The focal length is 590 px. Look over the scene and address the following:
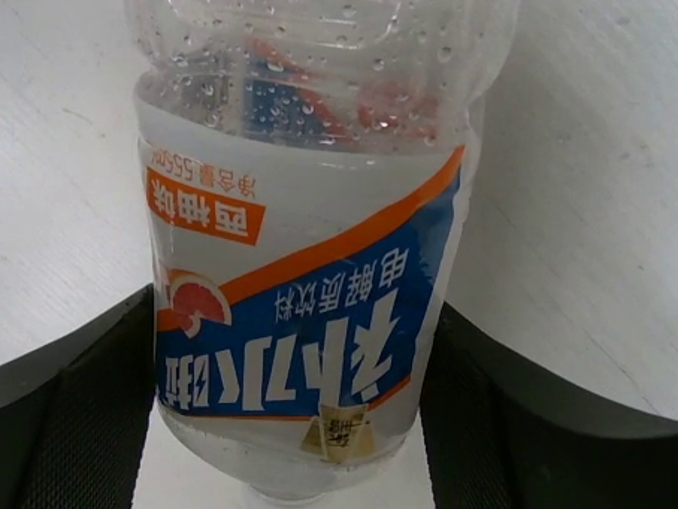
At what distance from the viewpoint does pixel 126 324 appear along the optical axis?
115mm

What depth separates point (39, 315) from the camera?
0.786 ft

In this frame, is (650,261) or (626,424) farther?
(650,261)

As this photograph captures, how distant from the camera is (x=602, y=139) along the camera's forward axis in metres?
0.134

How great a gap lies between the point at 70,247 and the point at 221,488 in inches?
4.96

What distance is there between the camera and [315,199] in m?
0.093

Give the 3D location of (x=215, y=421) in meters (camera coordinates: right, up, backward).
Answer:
(-0.024, -0.033, -0.116)

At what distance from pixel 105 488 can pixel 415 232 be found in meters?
0.072

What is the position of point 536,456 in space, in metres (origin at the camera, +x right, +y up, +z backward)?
(0.022, -0.022, -0.066)

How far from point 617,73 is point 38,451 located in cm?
13.0

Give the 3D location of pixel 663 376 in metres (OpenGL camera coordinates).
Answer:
(0.087, -0.033, -0.161)

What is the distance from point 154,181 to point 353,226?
3.7cm

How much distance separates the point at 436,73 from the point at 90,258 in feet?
0.477

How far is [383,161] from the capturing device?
9.1 centimetres

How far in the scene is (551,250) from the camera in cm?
15.2

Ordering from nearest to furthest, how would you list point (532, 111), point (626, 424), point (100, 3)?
point (626, 424) → point (532, 111) → point (100, 3)

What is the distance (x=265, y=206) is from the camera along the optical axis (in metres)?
0.095

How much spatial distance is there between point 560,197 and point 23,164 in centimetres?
17.4

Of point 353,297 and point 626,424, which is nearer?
point 626,424

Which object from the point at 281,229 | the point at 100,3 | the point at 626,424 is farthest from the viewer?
the point at 100,3

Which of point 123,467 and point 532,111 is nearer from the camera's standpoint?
point 123,467

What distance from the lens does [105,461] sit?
105mm

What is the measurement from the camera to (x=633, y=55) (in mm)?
124
